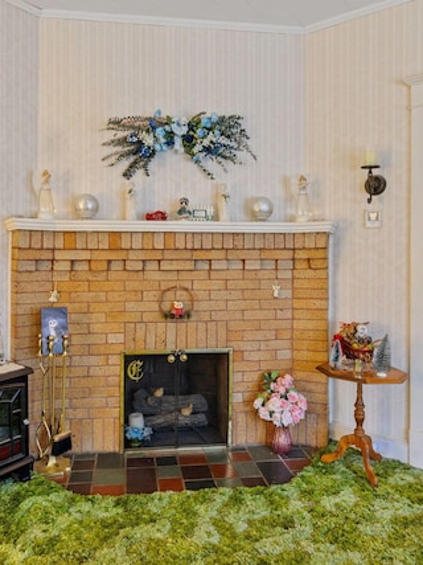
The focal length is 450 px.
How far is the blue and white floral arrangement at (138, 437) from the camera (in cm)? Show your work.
Edge pixels: (124, 435), (152, 435)
Actual size ≈ 18.6 cm
Size in pixels = 152 − 124 = 28 px
Depth = focal length × actual size ÷ size in pixels = 450 × 18.6 ÷ 28 = 298.9 cm
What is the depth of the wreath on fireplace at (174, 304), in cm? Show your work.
Edge pixels: (158, 302), (194, 302)
Actual size ≈ 24.1 cm
Size in pixels = 194 − 158 = 36 px
Depth = focal length × actual size ÷ size in pixels = 450 × 24.1 ÷ 36 = 301.2 cm
